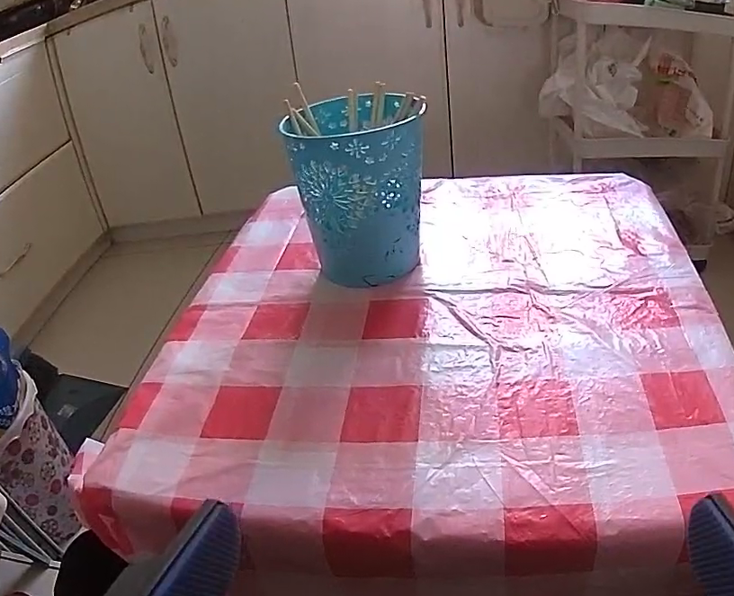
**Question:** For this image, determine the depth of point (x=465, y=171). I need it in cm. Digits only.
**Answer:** 138.6

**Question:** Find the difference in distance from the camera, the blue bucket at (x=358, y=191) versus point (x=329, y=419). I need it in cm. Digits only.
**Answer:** 7.2

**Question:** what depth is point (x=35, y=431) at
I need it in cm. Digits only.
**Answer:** 76.5

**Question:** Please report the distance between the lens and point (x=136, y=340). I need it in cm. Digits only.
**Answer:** 129.0

